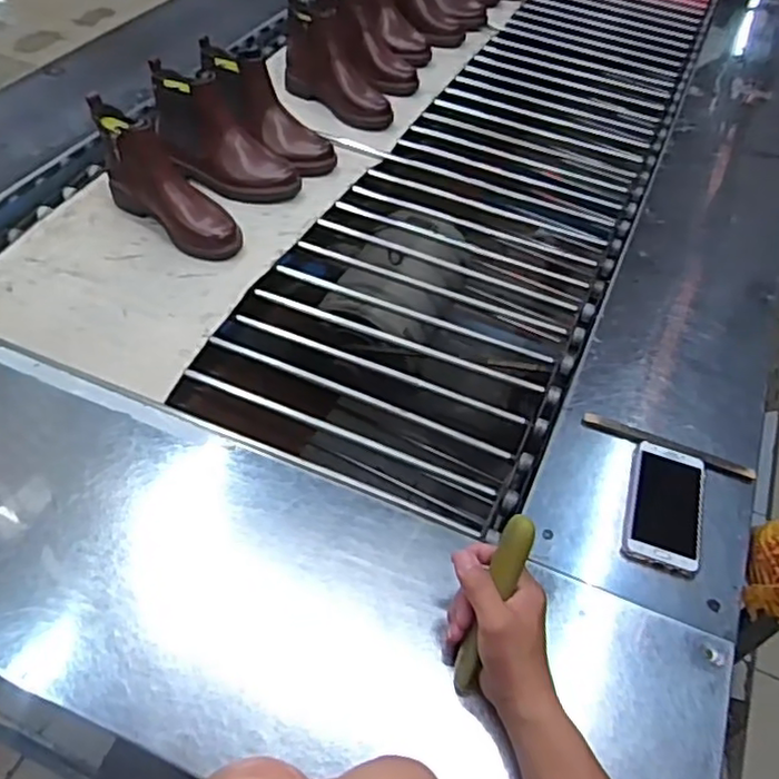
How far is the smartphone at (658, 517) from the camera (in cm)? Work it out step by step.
Opposite edges: (674, 450), (658, 567)
True size parallel to the image plane ≈ 12.7 cm
Size in the image = √((674 − 658)² + (567 − 450)²) = 118 px
Focal length ≈ 700 px
Distance = focal length × true size ÷ size in the image = 700 × 12.7 ÷ 118 = 75.3 cm
